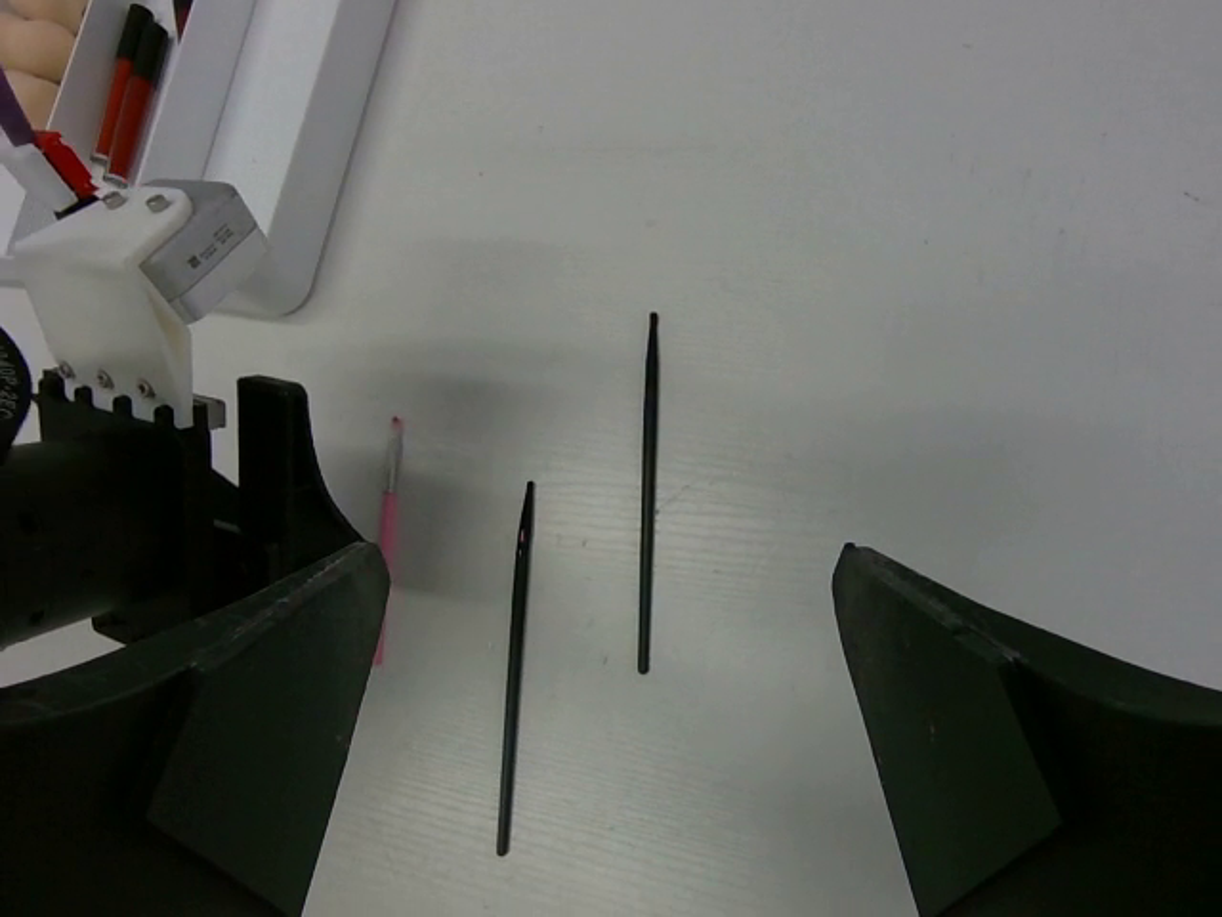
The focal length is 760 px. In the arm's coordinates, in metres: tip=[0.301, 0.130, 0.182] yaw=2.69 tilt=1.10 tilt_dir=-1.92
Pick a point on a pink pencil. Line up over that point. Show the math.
Pink pencil: pixel (388, 530)
Where the gripper would land: (696, 599)
Error right in the picture ≈ -0.144 m
Error up in the picture ≈ 0.033 m
Picture right, in the arm's axes = (cos(yaw), sin(yaw)) = (cos(2.69), sin(2.69)) = (-0.900, 0.436)
Picture up, in the arm's axes = (-sin(yaw), cos(yaw)) = (-0.436, -0.900)
Move = error right × picture right + error up × picture up = -0.144 × (-0.900, 0.436) + 0.033 × (-0.436, -0.900) = (0.115, -0.092) m
Goal = tip + move = (0.301, 0.130) + (0.115, -0.092) = (0.416, 0.038) m
Length of the move = √(0.115² + (-0.092)²) = 0.147 m
Lined up before moving (within 0.02 m)? 0.147 ≥ 0.02, so no
